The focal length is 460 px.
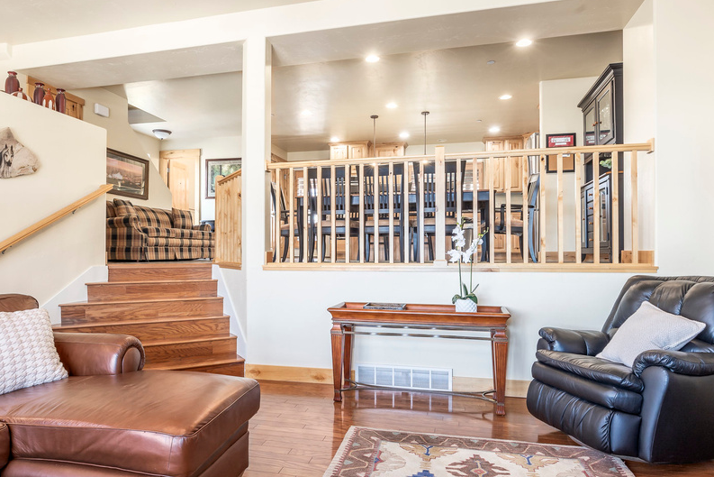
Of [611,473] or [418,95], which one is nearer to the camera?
[611,473]

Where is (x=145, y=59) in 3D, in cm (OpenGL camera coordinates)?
(-204, 172, -436)

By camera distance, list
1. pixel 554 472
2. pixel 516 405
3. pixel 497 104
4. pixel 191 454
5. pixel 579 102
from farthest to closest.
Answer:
pixel 497 104, pixel 579 102, pixel 516 405, pixel 554 472, pixel 191 454

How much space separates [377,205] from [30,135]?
9.45 feet

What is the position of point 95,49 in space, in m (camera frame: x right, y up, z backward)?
(-2.52, 1.82, -4.34)

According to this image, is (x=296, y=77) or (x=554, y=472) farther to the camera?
(x=296, y=77)

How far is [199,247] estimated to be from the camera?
6.15 metres

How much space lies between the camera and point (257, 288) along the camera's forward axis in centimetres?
390

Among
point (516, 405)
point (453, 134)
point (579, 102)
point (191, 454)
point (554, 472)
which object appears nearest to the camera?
point (191, 454)

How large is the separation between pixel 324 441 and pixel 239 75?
15.4ft

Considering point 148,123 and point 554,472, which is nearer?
point 554,472

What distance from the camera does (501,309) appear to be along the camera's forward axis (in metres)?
3.25

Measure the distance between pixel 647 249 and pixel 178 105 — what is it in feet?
20.4

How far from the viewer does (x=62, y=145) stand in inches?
154

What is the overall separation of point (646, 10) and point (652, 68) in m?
0.47

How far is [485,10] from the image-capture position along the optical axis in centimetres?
372

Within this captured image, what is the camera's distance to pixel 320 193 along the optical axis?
3.91 metres

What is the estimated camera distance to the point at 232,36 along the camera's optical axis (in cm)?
410

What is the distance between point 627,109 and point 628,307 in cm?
183

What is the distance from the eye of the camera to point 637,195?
3574 mm

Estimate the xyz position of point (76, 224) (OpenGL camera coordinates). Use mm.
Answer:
(-2560, 131, -4062)

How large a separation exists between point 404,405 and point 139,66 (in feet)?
13.2

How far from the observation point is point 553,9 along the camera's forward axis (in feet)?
12.3
